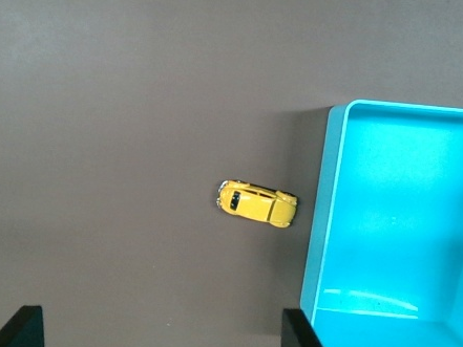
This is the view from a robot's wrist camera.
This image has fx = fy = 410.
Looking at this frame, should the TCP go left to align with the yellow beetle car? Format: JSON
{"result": false}
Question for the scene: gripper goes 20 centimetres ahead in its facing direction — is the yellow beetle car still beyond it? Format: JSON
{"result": true}
